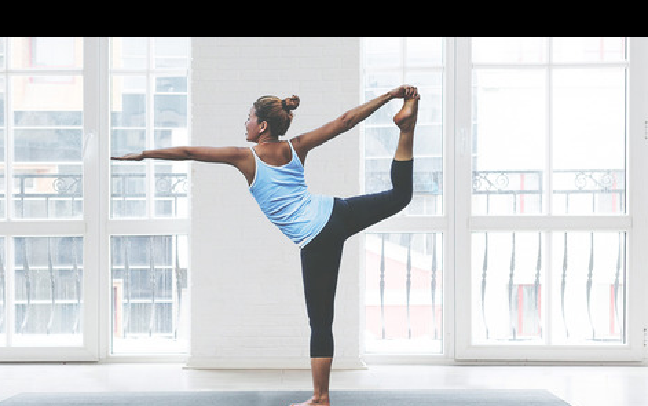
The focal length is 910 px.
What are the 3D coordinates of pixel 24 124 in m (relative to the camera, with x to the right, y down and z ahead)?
(-2.04, -0.54, 6.14)

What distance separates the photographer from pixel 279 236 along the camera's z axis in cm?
580

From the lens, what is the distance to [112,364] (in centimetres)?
601

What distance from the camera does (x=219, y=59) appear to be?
5837 millimetres

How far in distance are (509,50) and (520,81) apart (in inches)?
8.8

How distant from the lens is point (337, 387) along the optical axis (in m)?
4.99

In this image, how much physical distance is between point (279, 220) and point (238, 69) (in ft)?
5.96

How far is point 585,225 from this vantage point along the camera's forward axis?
6.17m

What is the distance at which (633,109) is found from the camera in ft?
20.4

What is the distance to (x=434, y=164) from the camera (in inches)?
247

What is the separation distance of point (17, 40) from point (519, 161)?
351 centimetres

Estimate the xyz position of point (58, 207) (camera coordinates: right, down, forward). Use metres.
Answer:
(-1.81, 0.03, 6.13)

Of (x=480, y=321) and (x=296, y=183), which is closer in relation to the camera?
(x=296, y=183)

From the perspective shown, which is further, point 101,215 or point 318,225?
point 101,215

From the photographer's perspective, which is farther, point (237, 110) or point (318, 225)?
point (237, 110)

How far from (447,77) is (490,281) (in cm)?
140

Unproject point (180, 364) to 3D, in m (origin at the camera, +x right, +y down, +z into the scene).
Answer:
(-0.96, 1.08, 6.00)

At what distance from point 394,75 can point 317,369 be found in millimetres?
2690

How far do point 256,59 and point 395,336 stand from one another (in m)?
2.07

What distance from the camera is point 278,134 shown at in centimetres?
436

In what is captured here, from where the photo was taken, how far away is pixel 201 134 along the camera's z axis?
583 cm
